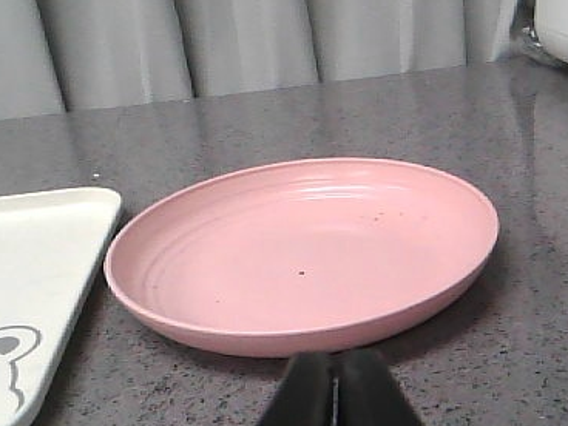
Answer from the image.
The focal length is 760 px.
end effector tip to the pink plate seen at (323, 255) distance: 11 inches
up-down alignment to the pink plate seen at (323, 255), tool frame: down by 4 inches
